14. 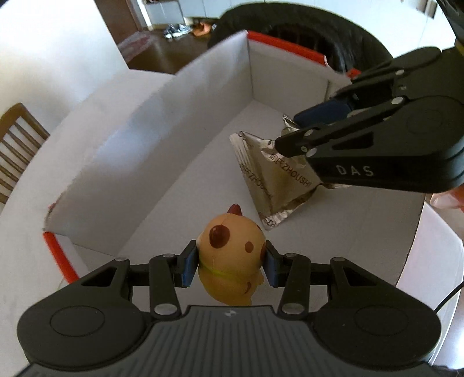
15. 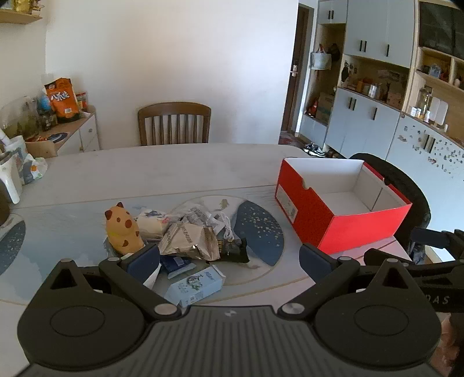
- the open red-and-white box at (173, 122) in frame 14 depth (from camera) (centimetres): 20.0
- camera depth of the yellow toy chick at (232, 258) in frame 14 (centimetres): 11.7
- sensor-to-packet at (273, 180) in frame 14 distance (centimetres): 18.8
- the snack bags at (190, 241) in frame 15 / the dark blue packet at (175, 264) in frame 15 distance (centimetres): 4.7
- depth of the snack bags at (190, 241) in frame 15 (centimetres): 35.1
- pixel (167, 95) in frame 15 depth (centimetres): 120.8
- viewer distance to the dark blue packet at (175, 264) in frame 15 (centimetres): 33.6
